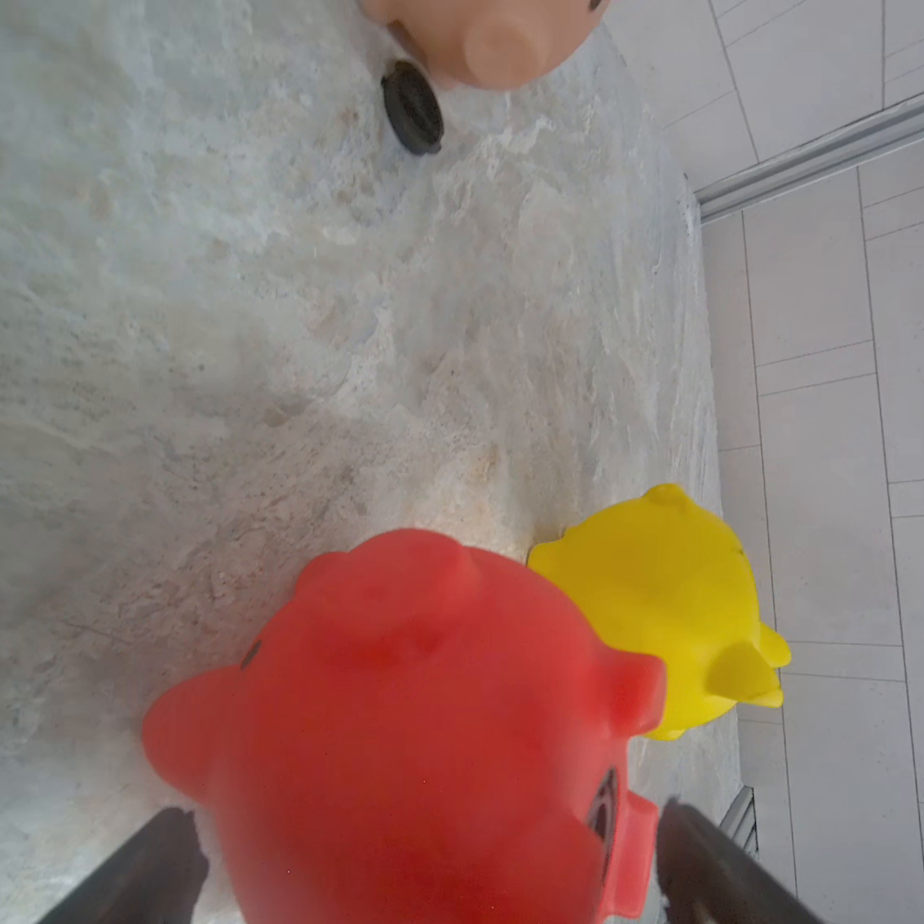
**Question:** If a vertical line is drawn on the image halfway between the peach-pink piggy bank at x=480, y=42 and the yellow piggy bank at x=648, y=565, is the peach-pink piggy bank at x=480, y=42 to its left or right?
**Answer:** left

**Question:** Relative to the yellow piggy bank at x=648, y=565, is the camera's pointing error a rightward one?
**Answer:** no

